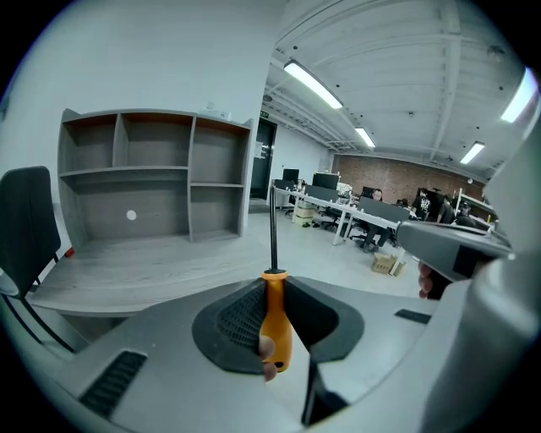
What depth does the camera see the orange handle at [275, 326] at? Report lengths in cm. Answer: Its depth is about 9.4 centimeters.
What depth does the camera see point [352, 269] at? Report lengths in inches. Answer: Point [352, 269] sits about 62.0 inches away.
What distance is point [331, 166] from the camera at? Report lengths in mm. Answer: Somewhere near 4703 millimeters.
